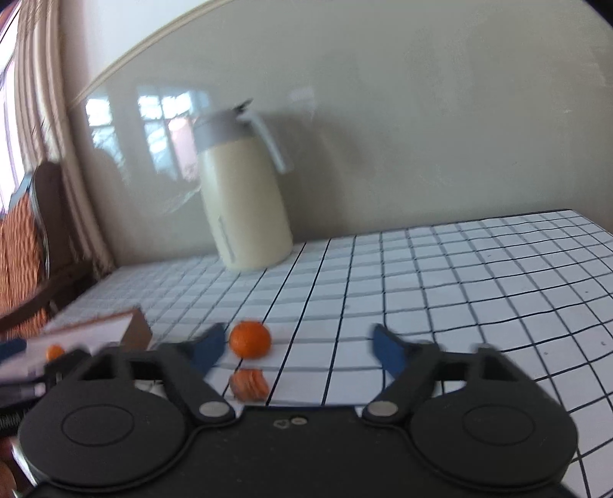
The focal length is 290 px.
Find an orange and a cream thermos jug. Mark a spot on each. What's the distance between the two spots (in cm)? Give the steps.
Orange: pixel (249, 338), depth ~ 26.2 cm
Cream thermos jug: pixel (237, 147), depth ~ 40.6 cm
Difference across the image ~ 25.1 cm
Depth difference = 40.6 - 26.2 = 14.4 cm
Straight-line distance = sqrt(difference across the image**2 + depth difference**2) = sqrt(25.1**2 + 14.4**2) = 28.9 cm
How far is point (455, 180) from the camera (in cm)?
45.1
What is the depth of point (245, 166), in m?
0.418
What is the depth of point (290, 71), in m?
0.442
